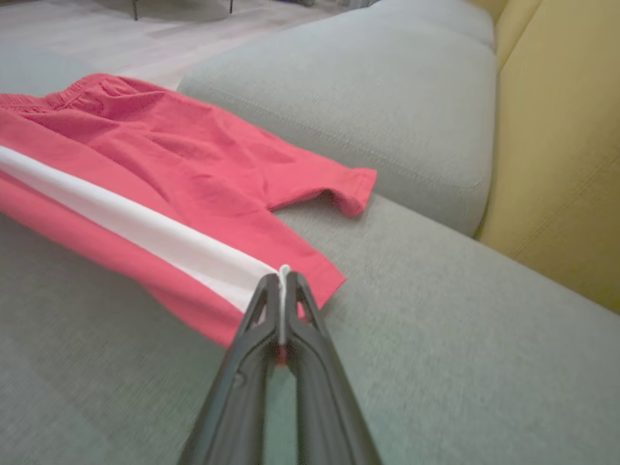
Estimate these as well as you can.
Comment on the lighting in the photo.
Soft, even and fairly bright.
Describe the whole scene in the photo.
A pair of red shorts with a white side stripe lies on a grey-green upholstered surface, with a dark two-fingered gripper reaching in from the bottom. Behind it are a cushioned grey seat and a mustard-yellow backrest. A pale floor and some thin dark legs are visible at the top left.
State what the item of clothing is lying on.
The clothing is lying on a grey-green upholstered surface.
From this vantage point, how far off is the garment located at (137, 148)? No need to be exact. Don't use digits.
two hundred forty-two millimetres
